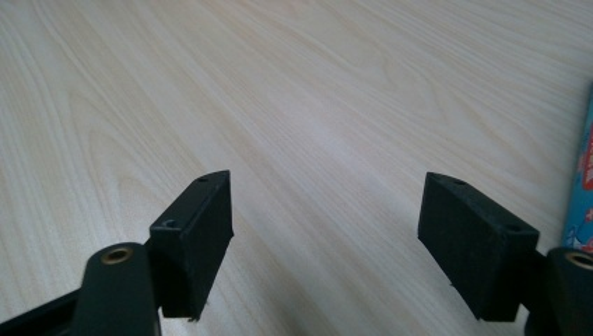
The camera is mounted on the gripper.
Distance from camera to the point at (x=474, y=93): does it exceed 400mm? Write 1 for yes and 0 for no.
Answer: 0
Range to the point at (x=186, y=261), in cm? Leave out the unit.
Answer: 6.7
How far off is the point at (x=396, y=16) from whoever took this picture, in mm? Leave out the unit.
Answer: 243
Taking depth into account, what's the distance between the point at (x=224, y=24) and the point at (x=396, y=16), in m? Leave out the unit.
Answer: 0.137
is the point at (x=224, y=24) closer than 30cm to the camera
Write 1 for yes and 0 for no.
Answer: 1
